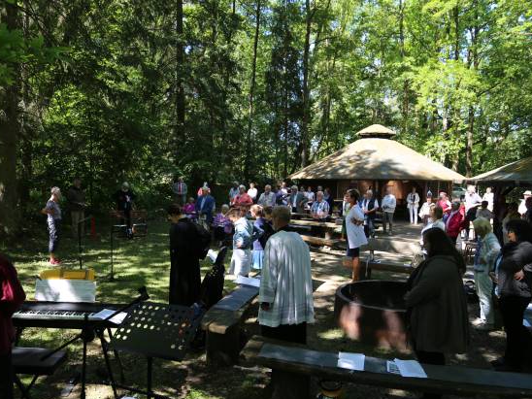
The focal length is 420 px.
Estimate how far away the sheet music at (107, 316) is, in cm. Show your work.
Edge pixels: (90, 313), (124, 318)
Real span ≈ 32.3 cm
Span in pixels = √((124 - 90)² + (318 - 313)²) = 34 px
Depth = focal length × real span / span in pixels = 420 × 32.3 / 34 = 399.0 cm
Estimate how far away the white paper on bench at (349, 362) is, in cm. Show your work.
Edge pixels: (337, 359), (364, 362)
Real span ≈ 25.3 cm
Span in pixels = √((364 - 337)² + (362 - 359)²) = 27 px
Depth = focal length × real span / span in pixels = 420 × 25.3 / 27 = 393.6 cm
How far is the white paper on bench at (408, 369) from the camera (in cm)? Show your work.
Edge pixels: (394, 360), (426, 377)
Real span ≈ 32.7 cm
Span in pixels = √((426 - 394)² + (377 - 360)²) = 36 px
Depth = focal length × real span / span in pixels = 420 × 32.7 / 36 = 381.5 cm
